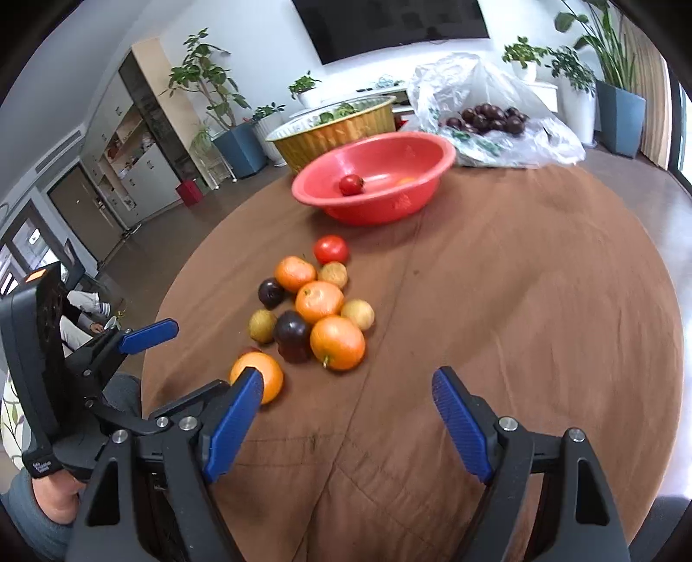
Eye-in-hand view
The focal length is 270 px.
Does the width of the orange at (337,342) exceed 7.3 cm?
A. Yes
B. No

B.

how far away is the red bowl from the camera in this shot
A. 33.1 cm
B. 22.8 cm

A.

Report the depth value at the red tomato at (330,248).
A. 36.6 cm
B. 16.0 cm
C. 10.5 cm
D. 24.2 cm

D.

